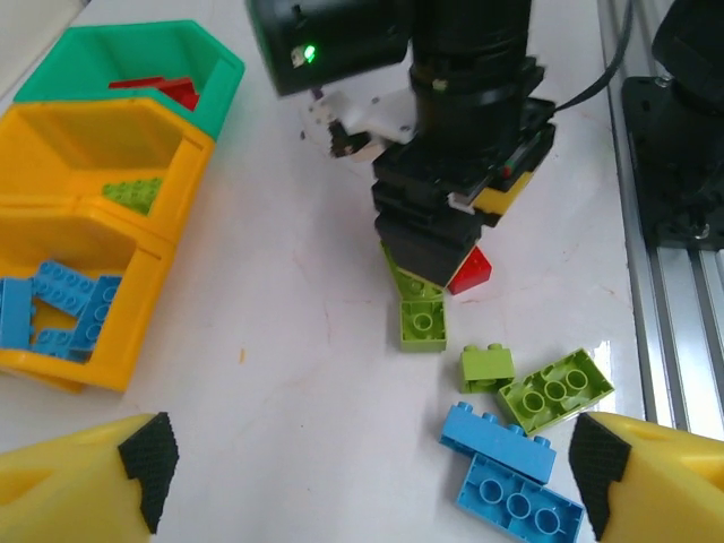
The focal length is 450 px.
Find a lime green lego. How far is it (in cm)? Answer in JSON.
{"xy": [569, 385], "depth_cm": 27.9}
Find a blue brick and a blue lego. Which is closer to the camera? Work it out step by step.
Blue brick: at (468, 434), depth ~ 26.1 cm
Blue lego: at (61, 287), depth ~ 35.7 cm
Comparison: 26.1 < 35.7
Closer to the camera: blue brick
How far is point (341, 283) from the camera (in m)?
0.361
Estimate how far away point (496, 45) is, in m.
0.195
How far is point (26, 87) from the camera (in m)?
0.414
